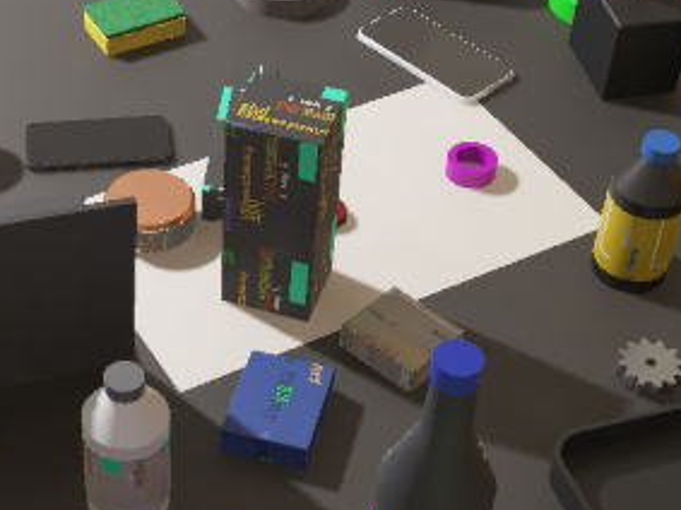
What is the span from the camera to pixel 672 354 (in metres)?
1.371

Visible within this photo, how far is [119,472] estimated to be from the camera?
1.162 meters

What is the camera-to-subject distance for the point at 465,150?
5.088 feet

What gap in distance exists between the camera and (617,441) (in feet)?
4.290

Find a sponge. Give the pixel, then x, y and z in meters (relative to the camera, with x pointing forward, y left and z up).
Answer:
[135,20], at (1.653, 0.213, 0.244)

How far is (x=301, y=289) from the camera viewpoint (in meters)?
1.362

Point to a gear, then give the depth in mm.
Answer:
(648, 369), 1356 mm

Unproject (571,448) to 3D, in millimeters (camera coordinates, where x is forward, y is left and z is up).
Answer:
(1291, -182, -154)

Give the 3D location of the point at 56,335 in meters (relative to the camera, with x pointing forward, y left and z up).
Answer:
(1.271, 0.229, -0.065)

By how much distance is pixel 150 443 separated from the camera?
1.151m

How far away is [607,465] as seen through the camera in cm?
129.1

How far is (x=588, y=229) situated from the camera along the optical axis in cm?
150.1
